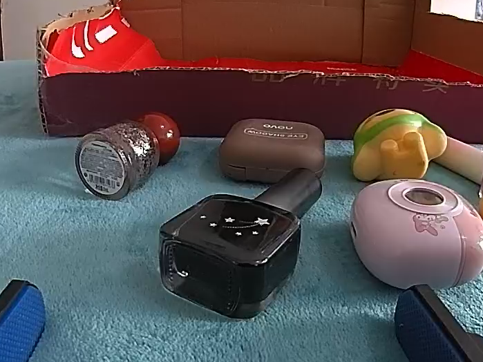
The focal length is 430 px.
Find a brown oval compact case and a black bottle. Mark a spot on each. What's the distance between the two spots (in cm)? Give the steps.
Brown oval compact case: at (257, 150), depth ≈ 18.6 cm
Black bottle: at (230, 250), depth ≈ 10.9 cm
Offset in the image plane ≈ 3.2 cm
Depth offset = 18.6 - 10.9 = 7.7 cm
Straight-line distance = √(offset in the image plane² + depth offset²) = √(3.2² + 7.7²) = 8.3 cm
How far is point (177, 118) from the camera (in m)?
0.233
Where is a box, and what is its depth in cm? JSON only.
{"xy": [326, 38], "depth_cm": 46.4}
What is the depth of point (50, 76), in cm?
21.7
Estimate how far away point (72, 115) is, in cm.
22.9
